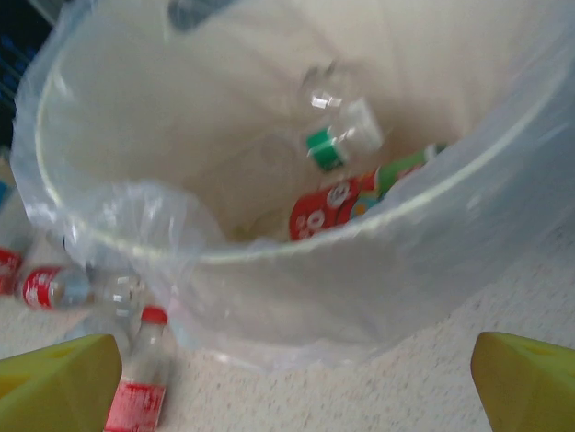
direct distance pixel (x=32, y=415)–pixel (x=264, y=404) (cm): 34.5
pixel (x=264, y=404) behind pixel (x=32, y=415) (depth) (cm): 30.5
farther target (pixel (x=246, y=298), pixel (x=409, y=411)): pixel (x=409, y=411)
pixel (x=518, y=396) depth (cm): 7.5
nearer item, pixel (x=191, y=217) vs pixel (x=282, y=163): pixel (x=191, y=217)
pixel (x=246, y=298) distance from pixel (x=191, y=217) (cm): 4.0
